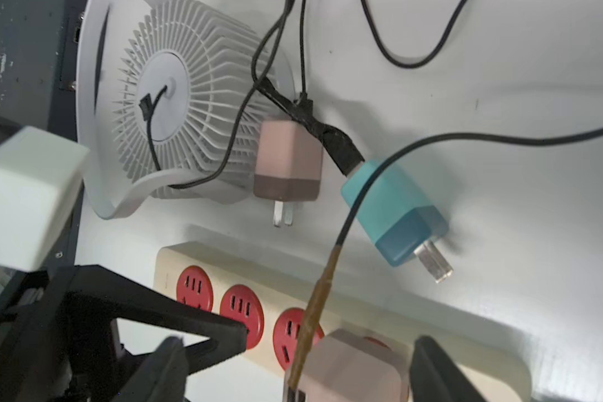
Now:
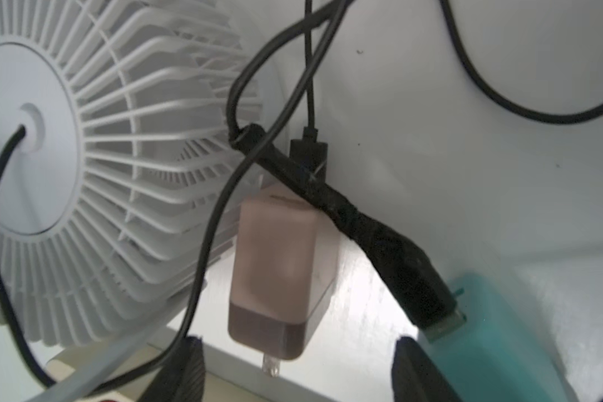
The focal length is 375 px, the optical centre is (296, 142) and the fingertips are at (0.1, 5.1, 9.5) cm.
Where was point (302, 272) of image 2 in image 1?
[291, 152]
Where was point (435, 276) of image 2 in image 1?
[353, 146]
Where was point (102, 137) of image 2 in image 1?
[197, 92]
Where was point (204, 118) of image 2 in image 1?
[242, 80]
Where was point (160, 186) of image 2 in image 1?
[220, 113]
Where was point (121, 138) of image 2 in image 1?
[205, 93]
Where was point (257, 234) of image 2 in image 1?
[268, 134]
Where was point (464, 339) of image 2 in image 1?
[360, 169]
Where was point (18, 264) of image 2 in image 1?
[153, 155]
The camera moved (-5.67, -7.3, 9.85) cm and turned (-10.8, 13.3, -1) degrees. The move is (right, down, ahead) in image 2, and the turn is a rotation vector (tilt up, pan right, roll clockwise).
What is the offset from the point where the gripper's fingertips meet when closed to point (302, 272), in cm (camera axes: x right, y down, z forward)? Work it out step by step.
Same point in image 1: (291, 152)
Lens distortion: small
Corrected for the turn = (291, 152) rotated by (10.8, -13.3, 1) degrees = (202, 79)
Parallax in y = 79 - 272 = -193 px
Pixels from centre = 79 - 142 = -63 px
Depth = (focal length · move down - pixels from centre · move ahead) / parallax = (375 · (-7.3) - (-63) · 9.85) / (-193) = (-2737.5 - (-620.55)) / (-193) = -2116.95 / (-193) = 11.0 cm
Right of the camera ≈ 0.2 cm
Down from the camera ≈ 3.6 cm
From the fingertips = (right, down, depth) - fingertips = (0.2, 3.6, 11.0) - (0.1, 5.1, 9.5) = (0.1, -1.5, 1.5) cm
If I closed now, would that point be between the fingertips? no
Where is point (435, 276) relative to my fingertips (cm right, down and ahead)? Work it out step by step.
Same point in image 1: (353, 146)
Lens distortion: small
Corrected for the turn = (353, 146) rotated by (10.8, -13.3, 1) degrees = (266, 75)
Parallax in y = 75 - 276 = -201 px
Pixels from centre = 75 - 142 = -67 px
Depth = (focal length · move down - pixels from centre · move ahead) / parallax = (375 · (-7.3) - (-67) · 9.85) / (-201) = (-2737.5 - (-659.95)) / (-201) = -2077.55 / (-201) = 10.3 cm
Right of the camera ≈ 3.8 cm
Down from the camera ≈ 3.4 cm
From the fingertips = (right, down, depth) - fingertips = (3.8, 3.4, 10.3) - (0.1, 5.1, 9.5) = (3.7, -1.7, 0.8) cm
If I closed now, would that point be between the fingertips? maybe
